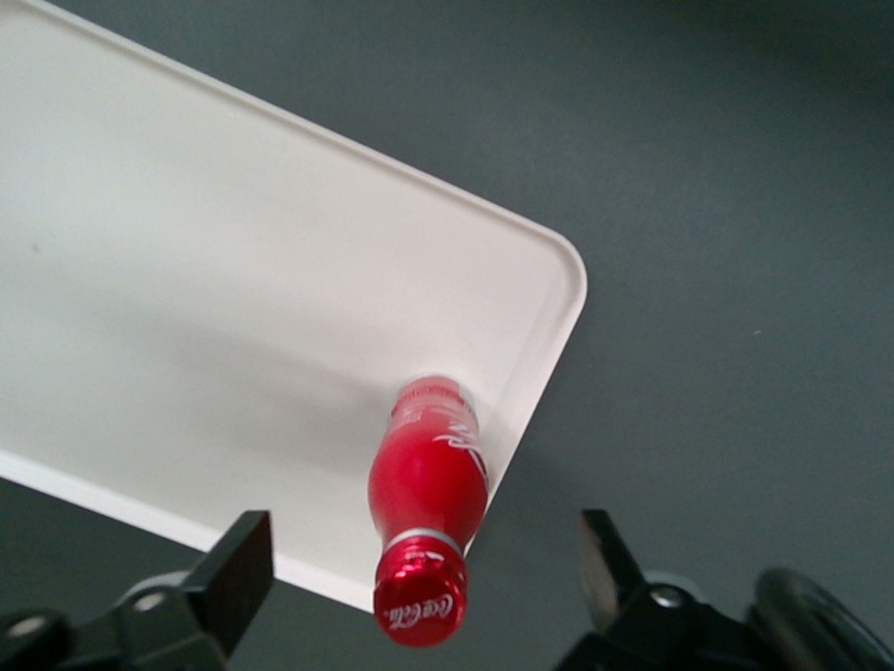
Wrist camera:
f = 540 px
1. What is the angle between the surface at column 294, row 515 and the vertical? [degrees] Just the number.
90
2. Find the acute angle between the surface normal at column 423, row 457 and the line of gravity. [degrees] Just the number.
67
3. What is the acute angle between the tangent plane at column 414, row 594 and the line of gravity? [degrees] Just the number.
88
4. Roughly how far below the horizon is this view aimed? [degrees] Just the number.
81
